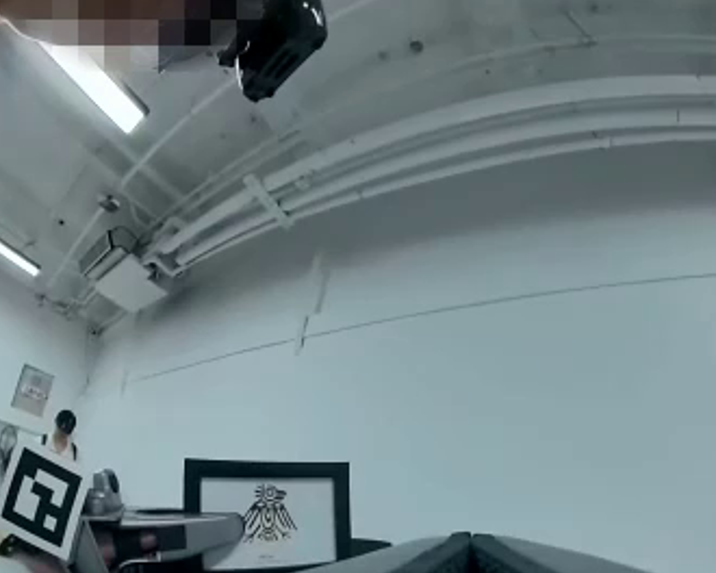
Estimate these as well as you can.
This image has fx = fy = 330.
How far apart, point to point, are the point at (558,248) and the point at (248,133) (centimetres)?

approx. 238.1cm

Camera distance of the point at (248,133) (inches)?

approx. 103.5in

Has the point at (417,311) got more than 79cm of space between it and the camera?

yep

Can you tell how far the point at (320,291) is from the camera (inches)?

approx. 77.7in

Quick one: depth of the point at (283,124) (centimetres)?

approx. 249.5cm

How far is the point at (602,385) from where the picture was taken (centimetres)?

approx. 85.3cm

